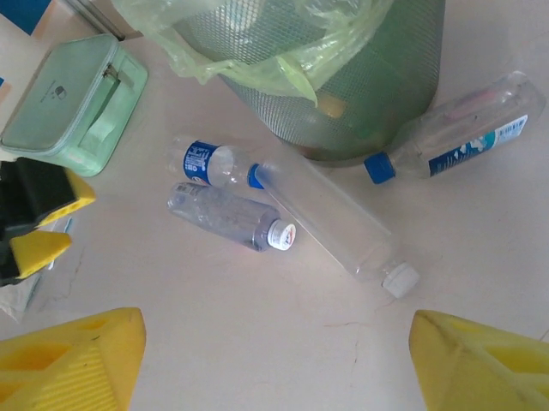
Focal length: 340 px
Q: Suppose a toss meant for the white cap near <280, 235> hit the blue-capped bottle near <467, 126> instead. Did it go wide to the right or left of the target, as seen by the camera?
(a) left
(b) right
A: (b)
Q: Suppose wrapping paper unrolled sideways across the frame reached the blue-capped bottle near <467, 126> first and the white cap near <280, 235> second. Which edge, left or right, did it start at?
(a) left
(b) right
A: (b)
